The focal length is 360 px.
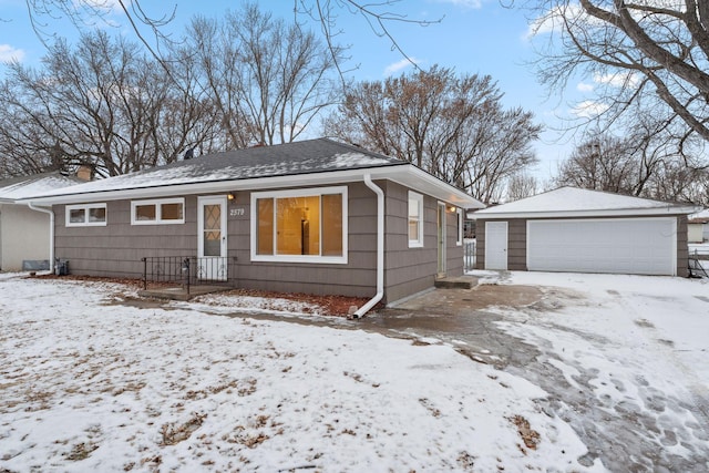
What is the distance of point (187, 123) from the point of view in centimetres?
1995

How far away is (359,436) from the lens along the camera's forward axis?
87.3 inches

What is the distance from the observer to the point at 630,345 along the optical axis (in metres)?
4.27

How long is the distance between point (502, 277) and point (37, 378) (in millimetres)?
10936

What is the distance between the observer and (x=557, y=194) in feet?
46.9

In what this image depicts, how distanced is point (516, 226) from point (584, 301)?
675cm

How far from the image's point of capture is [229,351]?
12.3 feet

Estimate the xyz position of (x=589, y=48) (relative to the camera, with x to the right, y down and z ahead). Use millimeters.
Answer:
(4152, -3322, 6371)

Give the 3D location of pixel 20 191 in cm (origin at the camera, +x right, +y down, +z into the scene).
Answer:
(-1178, -160, 1273)

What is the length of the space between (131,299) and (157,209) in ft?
9.14

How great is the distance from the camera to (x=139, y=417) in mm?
2414

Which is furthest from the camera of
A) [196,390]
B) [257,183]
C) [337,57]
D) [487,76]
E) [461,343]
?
[487,76]

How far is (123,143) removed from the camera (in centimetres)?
2041

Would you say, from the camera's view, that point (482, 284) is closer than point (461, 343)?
No

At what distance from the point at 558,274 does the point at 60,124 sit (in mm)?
23719

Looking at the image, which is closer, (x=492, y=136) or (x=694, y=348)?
(x=694, y=348)

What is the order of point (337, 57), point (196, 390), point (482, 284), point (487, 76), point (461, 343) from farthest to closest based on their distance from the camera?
point (487, 76), point (482, 284), point (461, 343), point (337, 57), point (196, 390)

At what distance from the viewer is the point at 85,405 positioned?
2.55 meters

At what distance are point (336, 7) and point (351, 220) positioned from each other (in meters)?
3.86

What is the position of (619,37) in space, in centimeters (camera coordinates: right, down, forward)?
(454, -341, 618)

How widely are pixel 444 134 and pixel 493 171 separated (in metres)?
4.88

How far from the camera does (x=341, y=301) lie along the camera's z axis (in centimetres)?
629

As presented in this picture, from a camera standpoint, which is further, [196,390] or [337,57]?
[337,57]
